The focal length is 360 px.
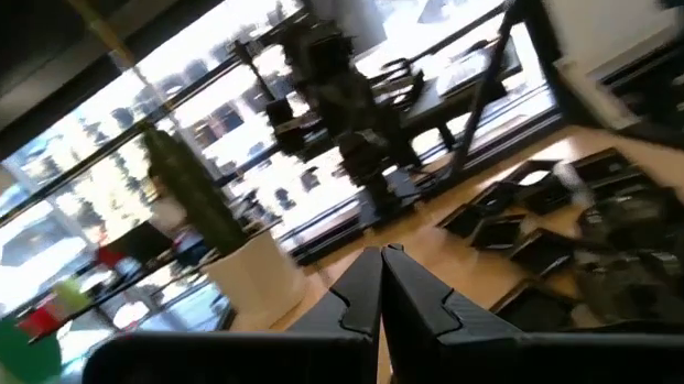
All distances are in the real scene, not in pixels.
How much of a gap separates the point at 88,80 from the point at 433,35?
283.1cm

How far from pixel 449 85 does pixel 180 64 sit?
2667 millimetres

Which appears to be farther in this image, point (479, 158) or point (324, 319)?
point (479, 158)

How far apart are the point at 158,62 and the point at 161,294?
2.17 metres

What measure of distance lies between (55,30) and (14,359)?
104.41 inches

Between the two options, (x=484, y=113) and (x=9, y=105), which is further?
(x=9, y=105)

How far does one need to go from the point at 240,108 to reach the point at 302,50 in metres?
2.87

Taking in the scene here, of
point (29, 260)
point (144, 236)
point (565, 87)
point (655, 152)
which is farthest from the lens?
point (29, 260)

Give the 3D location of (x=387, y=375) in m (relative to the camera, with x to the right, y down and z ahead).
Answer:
(0.046, 0.189, 0.359)

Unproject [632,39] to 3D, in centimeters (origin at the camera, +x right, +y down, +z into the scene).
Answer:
(50.9, -26.8, 61.2)

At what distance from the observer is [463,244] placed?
1.566 ft

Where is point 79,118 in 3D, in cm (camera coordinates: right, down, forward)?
(-228.6, -64.3, 313.1)

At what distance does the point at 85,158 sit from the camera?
323.5 cm

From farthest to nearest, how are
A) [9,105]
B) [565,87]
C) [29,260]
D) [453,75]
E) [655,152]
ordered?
1. [29,260]
2. [9,105]
3. [453,75]
4. [565,87]
5. [655,152]

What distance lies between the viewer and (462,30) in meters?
2.81

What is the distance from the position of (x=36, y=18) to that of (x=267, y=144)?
1861 mm

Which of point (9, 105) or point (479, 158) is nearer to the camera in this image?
point (479, 158)

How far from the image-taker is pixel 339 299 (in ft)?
0.22

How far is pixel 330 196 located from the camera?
3306 mm

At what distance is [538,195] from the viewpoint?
18.05 inches

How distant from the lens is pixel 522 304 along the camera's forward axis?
0.33 m

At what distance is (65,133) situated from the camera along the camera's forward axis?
3176mm

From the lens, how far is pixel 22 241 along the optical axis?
136.63 inches
